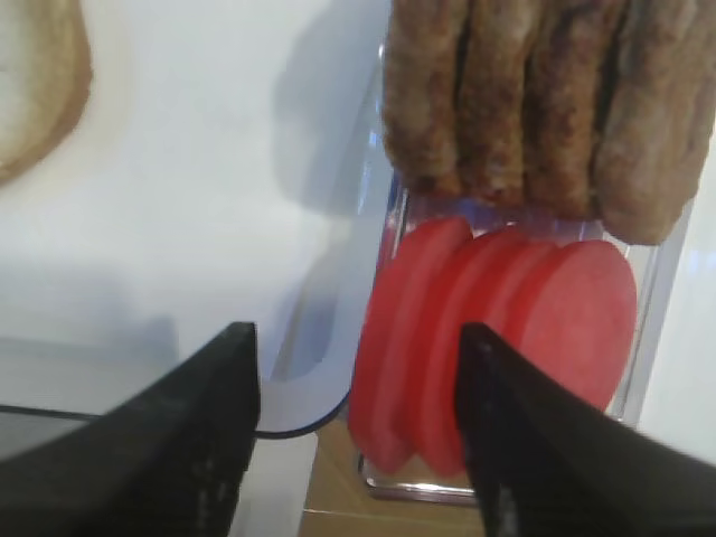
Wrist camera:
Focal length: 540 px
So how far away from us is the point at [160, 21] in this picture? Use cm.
around 18.9 centimeters
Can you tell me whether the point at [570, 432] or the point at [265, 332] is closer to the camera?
the point at [570, 432]
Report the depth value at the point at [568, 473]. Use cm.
around 6.3 centimeters
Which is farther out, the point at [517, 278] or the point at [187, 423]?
the point at [517, 278]
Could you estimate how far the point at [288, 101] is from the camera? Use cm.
around 19.7 centimeters
